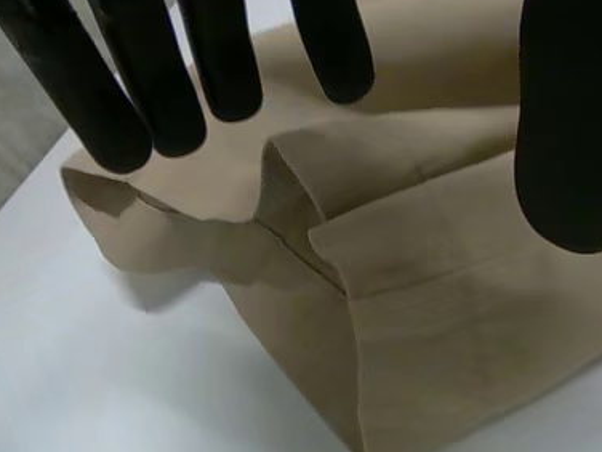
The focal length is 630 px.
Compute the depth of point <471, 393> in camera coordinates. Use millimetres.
Approximately 184 mm.
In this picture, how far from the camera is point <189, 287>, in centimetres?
It's roughly 28.5 cm from the lens.
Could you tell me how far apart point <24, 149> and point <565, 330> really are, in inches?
It comes to 19.6 in.
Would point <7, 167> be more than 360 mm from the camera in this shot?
yes
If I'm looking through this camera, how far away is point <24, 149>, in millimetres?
549 mm.
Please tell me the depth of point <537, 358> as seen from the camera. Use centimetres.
Depth: 18.0 cm.
